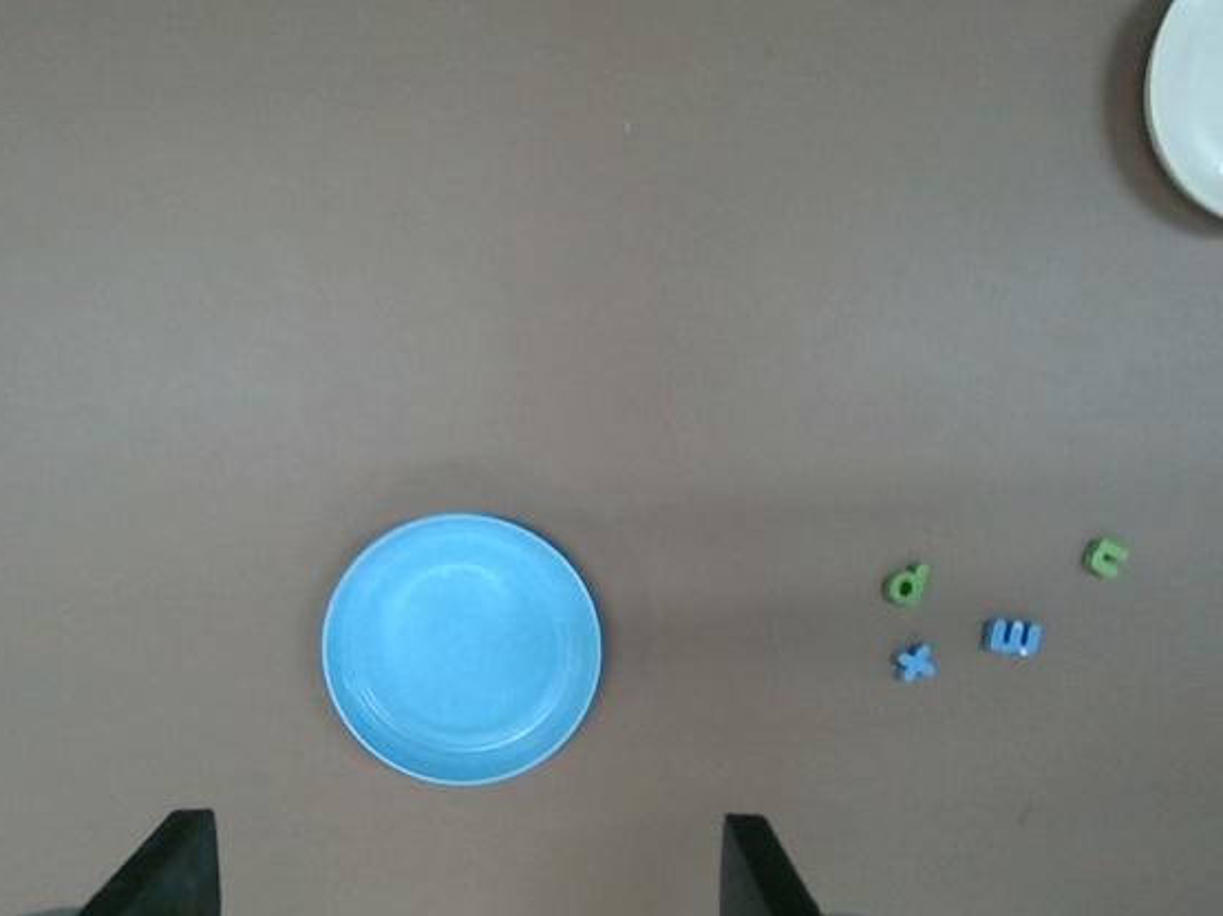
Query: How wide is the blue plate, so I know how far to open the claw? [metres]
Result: 0.198 metres.
